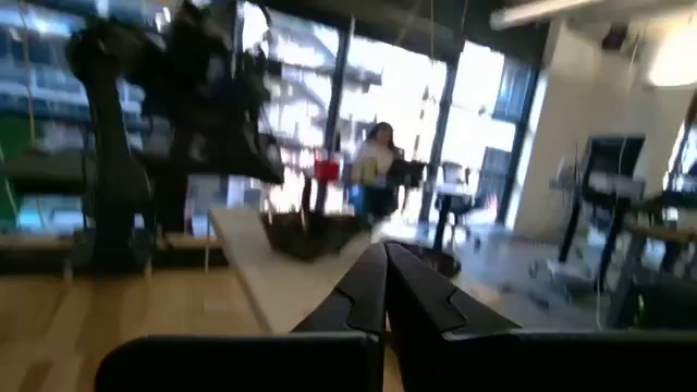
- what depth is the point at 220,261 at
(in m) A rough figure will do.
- The camera sees the point at 220,261 at a depth of 0.68 m.
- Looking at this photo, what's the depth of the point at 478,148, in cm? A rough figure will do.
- The camera sees the point at 478,148 at a depth of 384 cm.
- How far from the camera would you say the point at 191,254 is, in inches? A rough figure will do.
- The point at 191,254 appears at a camera distance of 26 in.
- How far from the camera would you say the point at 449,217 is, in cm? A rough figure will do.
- The camera sees the point at 449,217 at a depth of 367 cm.
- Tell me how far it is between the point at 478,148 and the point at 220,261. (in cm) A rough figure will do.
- The point at 220,261 lies at a distance from the point at 478,148 of about 359 cm.
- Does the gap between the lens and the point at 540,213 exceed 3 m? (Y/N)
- Y.
